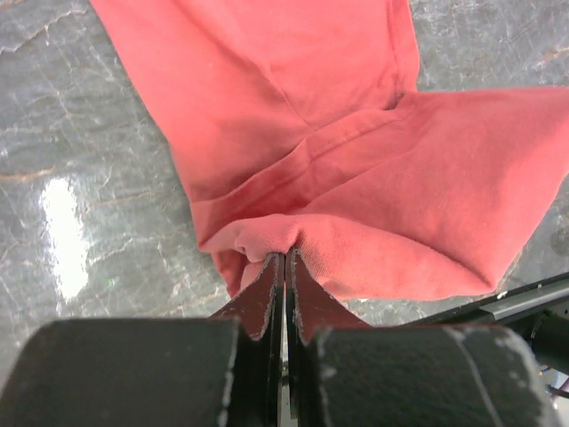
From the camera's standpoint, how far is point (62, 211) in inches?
9.20

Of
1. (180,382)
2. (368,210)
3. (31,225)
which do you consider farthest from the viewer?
(31,225)

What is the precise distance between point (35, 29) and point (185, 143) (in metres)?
0.11

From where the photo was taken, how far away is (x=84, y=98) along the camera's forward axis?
0.23m

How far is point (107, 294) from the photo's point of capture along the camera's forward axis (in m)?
0.25

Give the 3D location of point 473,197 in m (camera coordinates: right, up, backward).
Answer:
(0.091, 0.008, -0.172)

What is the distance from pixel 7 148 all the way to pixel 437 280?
0.872 feet

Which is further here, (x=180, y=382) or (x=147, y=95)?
(x=147, y=95)

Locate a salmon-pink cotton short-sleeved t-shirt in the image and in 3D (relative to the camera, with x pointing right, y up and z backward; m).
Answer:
[356,134], at (0.055, 0.066, -0.287)

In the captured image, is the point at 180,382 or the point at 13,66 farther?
the point at 13,66

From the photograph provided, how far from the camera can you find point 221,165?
0.857 ft

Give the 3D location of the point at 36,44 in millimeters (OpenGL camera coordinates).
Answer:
(-161, 108, -219)

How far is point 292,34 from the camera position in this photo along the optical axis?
0.906ft

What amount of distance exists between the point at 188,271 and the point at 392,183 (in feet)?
0.55

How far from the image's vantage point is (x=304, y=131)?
11.08 inches

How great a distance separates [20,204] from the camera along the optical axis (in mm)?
224

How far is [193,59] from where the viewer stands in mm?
248

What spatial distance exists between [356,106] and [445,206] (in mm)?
156
